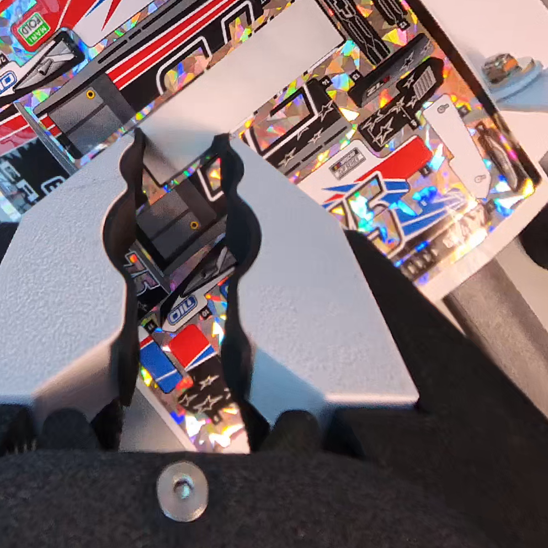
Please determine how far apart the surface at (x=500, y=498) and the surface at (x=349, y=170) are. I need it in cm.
11.7 cm
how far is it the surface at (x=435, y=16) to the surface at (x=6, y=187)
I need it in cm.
17.7 cm
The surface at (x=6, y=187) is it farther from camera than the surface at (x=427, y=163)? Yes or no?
No
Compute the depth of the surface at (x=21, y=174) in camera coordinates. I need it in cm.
12.7 cm
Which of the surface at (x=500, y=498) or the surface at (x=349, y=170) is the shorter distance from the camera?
The surface at (x=500, y=498)
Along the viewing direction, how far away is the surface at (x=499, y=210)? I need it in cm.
18.6 cm
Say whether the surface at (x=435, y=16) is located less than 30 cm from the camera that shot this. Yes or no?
Yes
